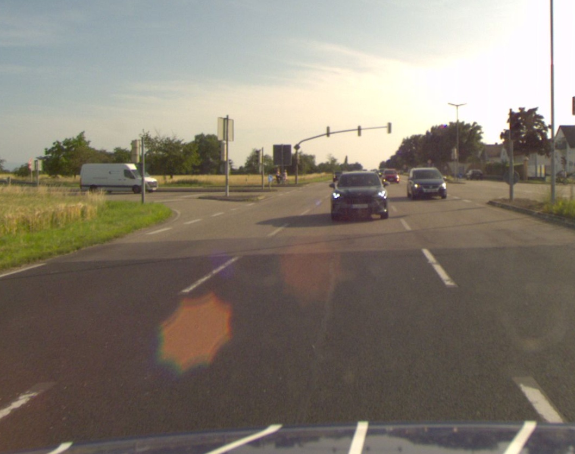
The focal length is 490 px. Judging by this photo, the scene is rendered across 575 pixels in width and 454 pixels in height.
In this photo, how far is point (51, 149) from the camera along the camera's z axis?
79.9 meters

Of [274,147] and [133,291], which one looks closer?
[133,291]

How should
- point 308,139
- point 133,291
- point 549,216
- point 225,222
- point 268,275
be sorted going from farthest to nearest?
point 308,139 > point 225,222 > point 549,216 > point 268,275 > point 133,291

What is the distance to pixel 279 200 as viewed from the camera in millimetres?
29993

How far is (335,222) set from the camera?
52.5 feet

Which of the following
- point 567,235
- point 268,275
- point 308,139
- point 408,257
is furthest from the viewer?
point 308,139

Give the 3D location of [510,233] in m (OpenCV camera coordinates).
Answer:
(5.55, 0.18, 11.61)

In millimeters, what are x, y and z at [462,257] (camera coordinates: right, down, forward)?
(3301, 570, 8890)

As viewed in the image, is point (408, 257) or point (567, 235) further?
point (567, 235)

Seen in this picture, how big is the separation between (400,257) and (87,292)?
5234 mm

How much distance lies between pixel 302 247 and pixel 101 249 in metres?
4.96

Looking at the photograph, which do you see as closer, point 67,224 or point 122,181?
point 67,224

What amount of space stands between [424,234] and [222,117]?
23330 millimetres

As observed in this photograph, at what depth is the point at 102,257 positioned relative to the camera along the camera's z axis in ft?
38.4

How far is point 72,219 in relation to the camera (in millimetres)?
18839

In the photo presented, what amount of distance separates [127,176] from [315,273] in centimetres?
3875

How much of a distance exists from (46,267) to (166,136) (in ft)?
233

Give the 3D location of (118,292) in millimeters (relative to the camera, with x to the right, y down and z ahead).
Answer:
(-2417, 940, 8011)

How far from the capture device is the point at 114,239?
1376 cm

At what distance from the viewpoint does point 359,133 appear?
174 ft

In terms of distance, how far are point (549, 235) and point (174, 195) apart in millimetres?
31802

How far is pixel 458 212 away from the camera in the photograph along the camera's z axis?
1770 cm

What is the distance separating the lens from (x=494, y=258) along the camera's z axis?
855cm
